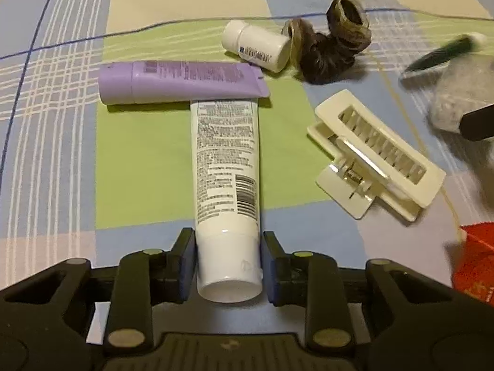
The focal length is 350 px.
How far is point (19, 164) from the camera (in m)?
0.21
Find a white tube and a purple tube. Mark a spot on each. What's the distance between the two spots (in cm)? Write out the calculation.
White tube: pixel (225, 127), depth ≈ 20.3 cm
Purple tube: pixel (138, 82), depth ≈ 21.2 cm
Gap across the image ≈ 6.2 cm
Depth gap = 21.2 − 20.3 = 0.9 cm
Total distance = √(gap across the image² + depth gap²) = √(6.2² + 0.9²) = 6.3 cm
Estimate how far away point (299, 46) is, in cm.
22.5
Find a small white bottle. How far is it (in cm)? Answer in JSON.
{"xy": [259, 46], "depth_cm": 23.8}
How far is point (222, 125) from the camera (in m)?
0.20
